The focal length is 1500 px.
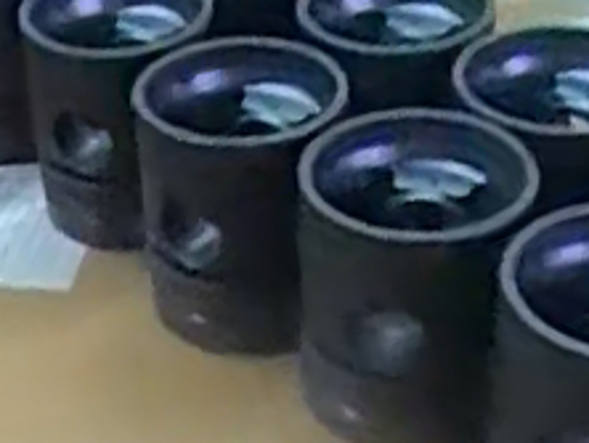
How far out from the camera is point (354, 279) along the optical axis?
59.0cm

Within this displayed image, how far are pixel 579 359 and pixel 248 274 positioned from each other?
19.0 cm

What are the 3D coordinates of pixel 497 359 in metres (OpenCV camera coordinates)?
(0.071, 0.048, 0.525)

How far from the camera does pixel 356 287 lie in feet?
1.94

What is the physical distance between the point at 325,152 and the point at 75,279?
0.578 ft

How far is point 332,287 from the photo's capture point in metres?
0.59

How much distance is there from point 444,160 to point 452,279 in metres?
0.07

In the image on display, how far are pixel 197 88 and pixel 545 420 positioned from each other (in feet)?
0.80

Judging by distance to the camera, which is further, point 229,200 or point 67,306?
point 67,306

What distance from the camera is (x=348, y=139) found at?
627 mm

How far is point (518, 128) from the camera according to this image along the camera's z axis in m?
0.62

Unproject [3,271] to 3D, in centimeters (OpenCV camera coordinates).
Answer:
(-14.5, 2.5, 74.4)

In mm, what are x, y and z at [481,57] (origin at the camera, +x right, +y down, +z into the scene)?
(84, -74, 676)

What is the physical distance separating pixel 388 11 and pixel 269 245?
0.516ft

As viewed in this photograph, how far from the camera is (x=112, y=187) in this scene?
0.73 metres

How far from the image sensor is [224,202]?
2.094 ft

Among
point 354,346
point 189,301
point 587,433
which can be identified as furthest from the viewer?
point 189,301

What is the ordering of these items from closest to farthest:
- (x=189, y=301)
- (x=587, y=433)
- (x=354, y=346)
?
(x=587, y=433), (x=354, y=346), (x=189, y=301)

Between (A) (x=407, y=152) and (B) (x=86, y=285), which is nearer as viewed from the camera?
(A) (x=407, y=152)

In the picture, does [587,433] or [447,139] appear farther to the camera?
[447,139]

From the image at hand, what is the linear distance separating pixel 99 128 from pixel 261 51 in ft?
0.31

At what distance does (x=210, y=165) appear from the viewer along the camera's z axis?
629mm

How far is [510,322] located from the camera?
519 mm
